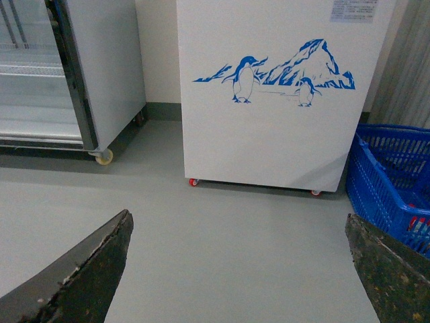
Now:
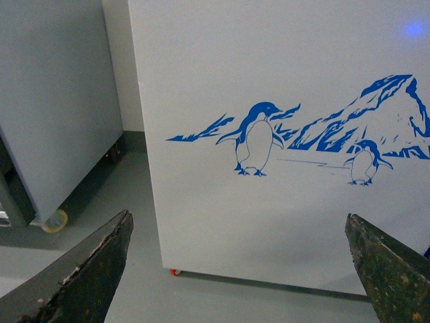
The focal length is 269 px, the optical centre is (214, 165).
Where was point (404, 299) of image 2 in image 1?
on the gripper
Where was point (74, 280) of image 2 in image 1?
on the gripper
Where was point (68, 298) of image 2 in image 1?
on the gripper
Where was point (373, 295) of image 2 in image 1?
on the gripper
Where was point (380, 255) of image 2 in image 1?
on the gripper
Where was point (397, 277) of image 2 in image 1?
on the gripper
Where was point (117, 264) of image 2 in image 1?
on the gripper
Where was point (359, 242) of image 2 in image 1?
on the gripper
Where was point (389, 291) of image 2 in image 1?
on the gripper
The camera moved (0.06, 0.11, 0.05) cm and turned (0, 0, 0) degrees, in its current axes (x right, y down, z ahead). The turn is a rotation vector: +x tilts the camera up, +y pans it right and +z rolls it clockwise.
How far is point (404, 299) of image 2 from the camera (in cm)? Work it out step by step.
Match in image 1: it moves with the camera, so can't triangulate
Depth ≈ 7.3 cm
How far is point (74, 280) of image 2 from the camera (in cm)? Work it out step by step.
Match in image 1: it moves with the camera, so can't triangulate
Depth ≈ 6.5 cm
